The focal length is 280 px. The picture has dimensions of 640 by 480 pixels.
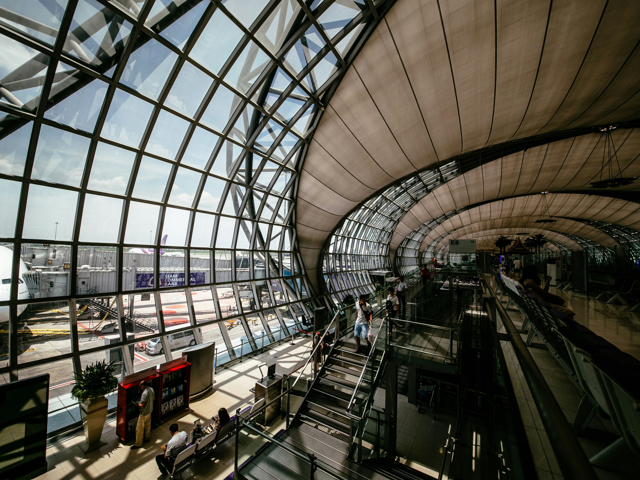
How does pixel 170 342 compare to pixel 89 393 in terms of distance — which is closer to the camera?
pixel 89 393

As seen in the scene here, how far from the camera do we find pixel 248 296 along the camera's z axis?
50.5 ft

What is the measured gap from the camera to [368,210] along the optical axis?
1256 inches

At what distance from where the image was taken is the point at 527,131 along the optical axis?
18644 mm

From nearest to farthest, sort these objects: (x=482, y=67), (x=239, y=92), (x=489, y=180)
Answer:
(x=239, y=92), (x=482, y=67), (x=489, y=180)

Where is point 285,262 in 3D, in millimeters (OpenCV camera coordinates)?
(-2628, 1634, 20528)

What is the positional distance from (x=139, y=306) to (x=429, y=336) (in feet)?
34.5

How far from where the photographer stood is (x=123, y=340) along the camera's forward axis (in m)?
9.42

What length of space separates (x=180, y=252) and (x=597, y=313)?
50.6 ft

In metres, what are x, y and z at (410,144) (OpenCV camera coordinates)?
(5.31, -5.69, 16.88)

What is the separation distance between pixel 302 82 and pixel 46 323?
1257 centimetres

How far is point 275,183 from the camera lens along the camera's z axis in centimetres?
1649

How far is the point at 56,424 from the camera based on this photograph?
7.68 metres

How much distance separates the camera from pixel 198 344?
37.6 ft

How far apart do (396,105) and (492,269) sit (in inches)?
1277

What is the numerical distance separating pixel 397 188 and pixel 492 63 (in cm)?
1848

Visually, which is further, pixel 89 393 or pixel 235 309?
pixel 235 309

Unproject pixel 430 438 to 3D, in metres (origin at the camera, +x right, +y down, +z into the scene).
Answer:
(3.91, 7.09, 10.15)

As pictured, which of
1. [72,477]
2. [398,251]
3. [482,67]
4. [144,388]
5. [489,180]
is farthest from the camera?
[398,251]

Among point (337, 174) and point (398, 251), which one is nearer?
point (337, 174)

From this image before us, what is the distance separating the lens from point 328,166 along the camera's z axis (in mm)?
16879

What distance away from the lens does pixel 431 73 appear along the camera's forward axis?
12.1 meters

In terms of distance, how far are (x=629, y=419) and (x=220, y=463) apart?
8214 millimetres
